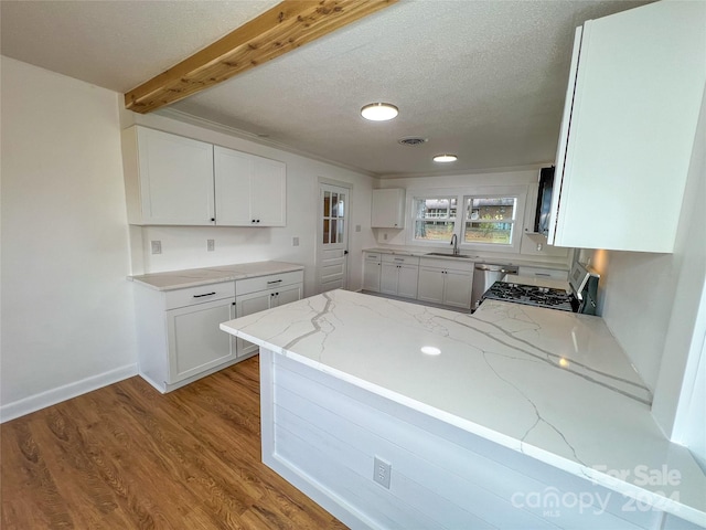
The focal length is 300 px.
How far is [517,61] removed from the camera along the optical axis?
1.66 meters

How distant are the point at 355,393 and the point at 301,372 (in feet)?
1.04

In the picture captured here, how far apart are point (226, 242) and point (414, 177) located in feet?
11.6

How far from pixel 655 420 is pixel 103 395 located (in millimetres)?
3224

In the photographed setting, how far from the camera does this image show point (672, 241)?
3.14 feet

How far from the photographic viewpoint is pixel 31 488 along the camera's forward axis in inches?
60.4

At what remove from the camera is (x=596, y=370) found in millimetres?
1107

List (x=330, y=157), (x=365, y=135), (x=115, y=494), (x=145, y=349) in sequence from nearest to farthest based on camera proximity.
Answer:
(x=115, y=494) → (x=145, y=349) → (x=365, y=135) → (x=330, y=157)

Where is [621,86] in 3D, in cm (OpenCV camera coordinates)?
(86, -57, 95)

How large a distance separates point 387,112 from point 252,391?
2.49 m

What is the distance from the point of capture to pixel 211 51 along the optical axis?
164 centimetres

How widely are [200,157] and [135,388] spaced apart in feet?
6.60

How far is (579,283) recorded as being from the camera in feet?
7.09

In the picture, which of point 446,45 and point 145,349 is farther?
point 145,349

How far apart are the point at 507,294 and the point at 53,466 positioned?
3070 mm

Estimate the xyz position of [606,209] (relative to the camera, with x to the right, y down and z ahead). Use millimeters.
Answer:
(866, -191, 1018)

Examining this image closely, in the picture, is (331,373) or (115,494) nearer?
(331,373)

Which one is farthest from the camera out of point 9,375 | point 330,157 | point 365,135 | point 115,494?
point 330,157

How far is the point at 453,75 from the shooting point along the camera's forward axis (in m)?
1.83

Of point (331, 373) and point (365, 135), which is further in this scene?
point (365, 135)

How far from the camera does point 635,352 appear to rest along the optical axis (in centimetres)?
115

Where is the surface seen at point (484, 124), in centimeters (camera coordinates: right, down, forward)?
(118, -126, 267)

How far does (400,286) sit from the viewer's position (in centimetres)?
517
